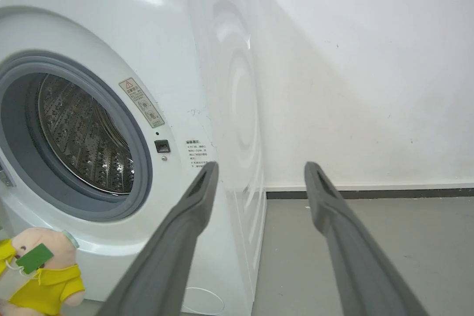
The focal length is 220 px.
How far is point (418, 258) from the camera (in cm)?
63.6
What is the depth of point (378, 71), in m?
0.710
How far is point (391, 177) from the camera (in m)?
0.845
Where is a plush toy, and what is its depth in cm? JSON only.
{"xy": [29, 273], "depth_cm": 23.2}
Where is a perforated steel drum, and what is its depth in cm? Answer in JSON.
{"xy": [85, 141], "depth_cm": 55.6}
